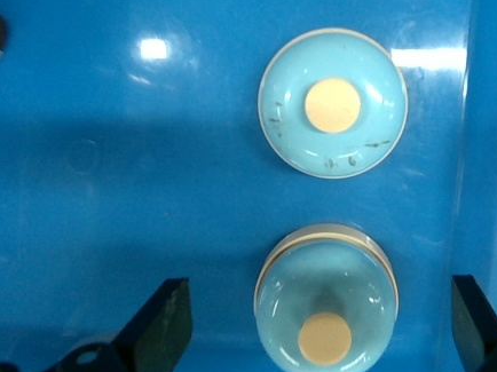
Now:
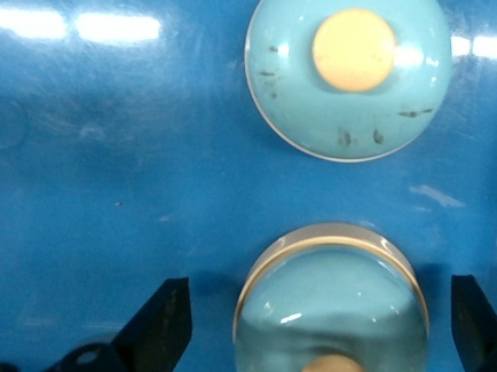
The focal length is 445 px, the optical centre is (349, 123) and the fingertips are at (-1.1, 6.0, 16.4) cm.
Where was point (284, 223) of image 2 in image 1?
[291, 224]
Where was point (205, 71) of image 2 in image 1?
[229, 114]
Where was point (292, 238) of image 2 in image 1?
[296, 235]
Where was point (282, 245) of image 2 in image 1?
[288, 240]
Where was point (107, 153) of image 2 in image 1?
[157, 176]
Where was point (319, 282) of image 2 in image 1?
[315, 265]
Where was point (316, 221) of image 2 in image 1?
[314, 222]
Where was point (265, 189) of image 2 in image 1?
[275, 199]
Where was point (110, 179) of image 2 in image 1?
[160, 195]
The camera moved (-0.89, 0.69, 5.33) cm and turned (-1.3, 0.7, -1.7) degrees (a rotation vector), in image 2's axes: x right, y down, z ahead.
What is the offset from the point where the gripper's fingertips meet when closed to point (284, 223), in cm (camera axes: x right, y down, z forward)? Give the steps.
Match in image 1: (291, 224)
Lens distortion: small, but the point shifts too little to triangulate reliably
Depth ≈ 15.3 cm
Right of the camera = (x − centre x) × depth / focal length = (284 − 349) × 15.3 / 445 = -2.2 cm
Down from the camera = (y − centre y) × depth / focal length = (223 − 123) × 15.3 / 445 = 3.4 cm
From the fingertips = (right, down, depth) − fingertips = (-2.2, 3.4, 15.3) − (-1.1, 6.0, 16.4) = (-1.1, -2.6, -1.1) cm
Would closing now pinch that exact spot? no
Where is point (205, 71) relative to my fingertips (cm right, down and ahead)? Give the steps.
Match in image 1: (229, 114)
Lens distortion: small
Corrected for the turn = (229, 114) rotated by (1.3, -0.7, 1.7) degrees = (224, 100)
Disparity in y = 100 − 71 = 29 px
Pixels from centre = 100 − 123 = -23 px
Depth = (focal length × move down − pixels from centre × move ahead) / disparity = (445 × 0.69 − (-23) × 5.33) / 29 = (307.05 − (-122.59)) / 29 = 429.64 / 29 = 14.8 cm
Right of the camera = (x − centre x) × depth / focal length = (205 − 349) × 14.8 / 445 = -4.8 cm
Down from the camera = (y − centre y) × depth / focal length = (71 − 123) × 14.8 / 445 = -1.7 cm
From the fingertips = (right, down, depth) − fingertips = (-4.8, -1.7, 14.8) − (-1.1, 6.0, 16.4) = (-3.7, -7.7, -1.6) cm
Would closing now pinch that exact spot? no
